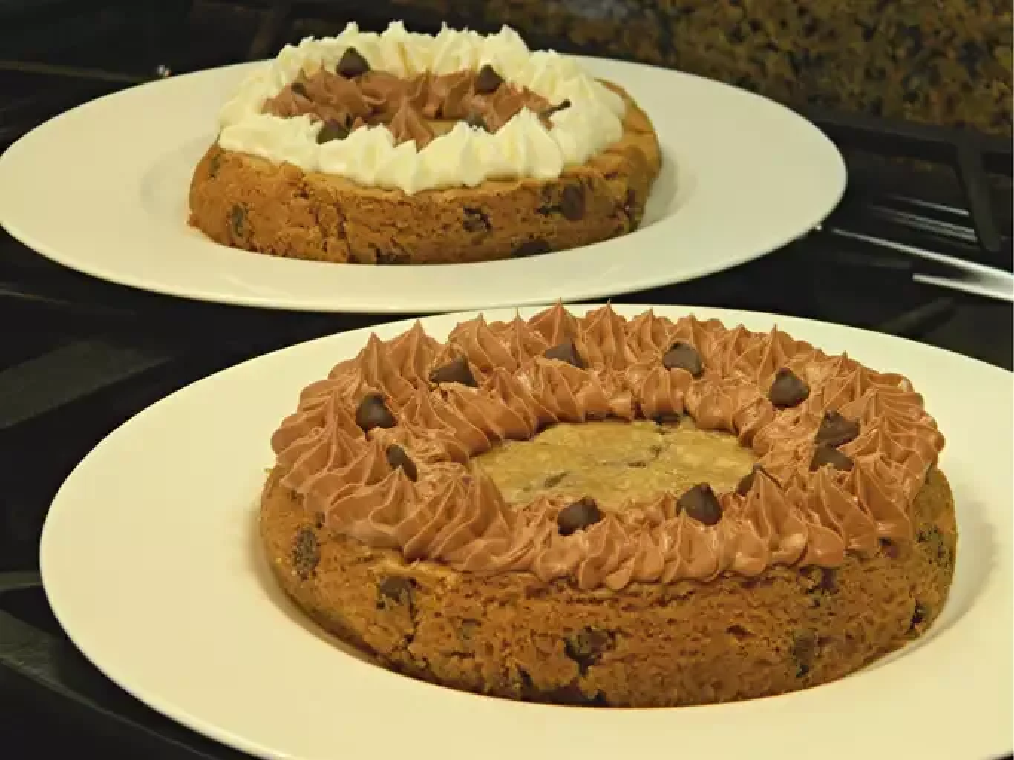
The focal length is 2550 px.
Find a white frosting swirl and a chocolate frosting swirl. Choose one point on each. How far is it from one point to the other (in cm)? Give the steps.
White frosting swirl: pixel (450, 147), depth ≈ 89.4 cm
Chocolate frosting swirl: pixel (581, 395), depth ≈ 70.9 cm
Gap in the image plane ≈ 9.5 cm
Depth gap = 89.4 − 70.9 = 18.5 cm
Total distance = √(gap in the image plane² + depth gap²) = √(9.5² + 18.5²) = 20.8 cm
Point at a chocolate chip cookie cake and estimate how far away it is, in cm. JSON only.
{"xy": [610, 508], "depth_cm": 65.1}
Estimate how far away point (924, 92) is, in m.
1.062
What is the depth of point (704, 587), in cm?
62.1
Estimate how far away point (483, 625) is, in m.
0.625
